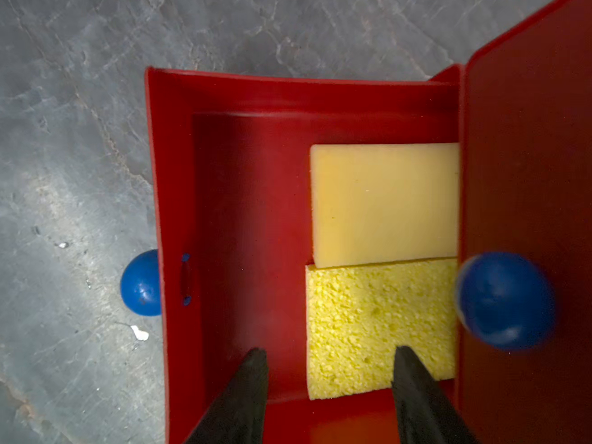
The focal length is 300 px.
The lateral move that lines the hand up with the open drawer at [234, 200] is 6.3 cm to the left.
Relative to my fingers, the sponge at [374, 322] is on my right.
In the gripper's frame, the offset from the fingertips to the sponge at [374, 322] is 2.7 cm to the right, 7.2 cm down and 7.7 cm forward.
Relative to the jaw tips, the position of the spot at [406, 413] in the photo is lower.
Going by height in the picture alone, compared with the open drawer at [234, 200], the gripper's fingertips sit lower.
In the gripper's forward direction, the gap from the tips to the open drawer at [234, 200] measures 10.7 cm.
